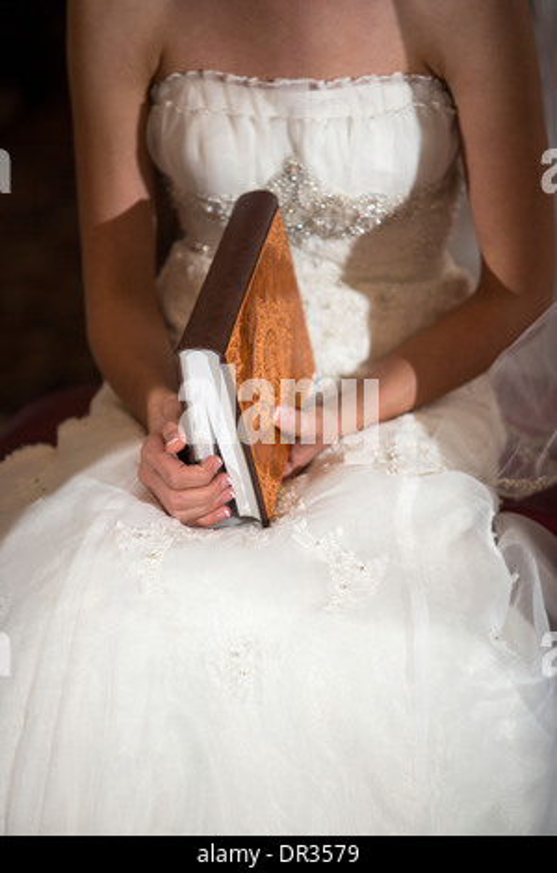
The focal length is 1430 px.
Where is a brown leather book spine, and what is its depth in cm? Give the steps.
Pixel: (229, 273)
Opposite edges: (199, 348), (264, 192)
Size in the image = sqrt((264 - 199)^2 + (348 - 192)^2) = 169 px
True size ≈ 12.8 cm
Depth = focal length * true size / size in the image = 1430 * 12.8 / 169 = 108.3 cm
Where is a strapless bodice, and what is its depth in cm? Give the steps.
Pixel: (323, 190)
Opposite edges: (153, 97), (468, 283)
Size in the image = sqrt((468 - 153)^2 + (283 - 97)^2) = 366 px
True size ≈ 34.6 cm
Depth = focal length * true size / size in the image = 1430 * 34.6 / 366 = 135.2 cm
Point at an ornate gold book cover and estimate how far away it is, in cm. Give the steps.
Pixel: (255, 333)
Opposite edges: (247, 195), (266, 522)
Size in the image = sqrt((266 - 247)^2 + (522 - 195)^2) = 328 px
True size ≈ 25.8 cm
Depth = focal length * true size / size in the image = 1430 * 25.8 / 328 = 112.5 cm
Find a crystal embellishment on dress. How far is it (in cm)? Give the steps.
Pixel: (323, 205)
Opposite edges: (179, 205), (453, 194)
Size in the image = sqrt((453 - 179)^2 + (205 - 194)^2) = 274 px
True size ≈ 26.0 cm
Depth = focal length * true size / size in the image = 1430 * 26.0 / 274 = 135.7 cm
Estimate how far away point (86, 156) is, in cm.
140.9
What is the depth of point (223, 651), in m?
1.049
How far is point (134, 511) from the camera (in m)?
1.144
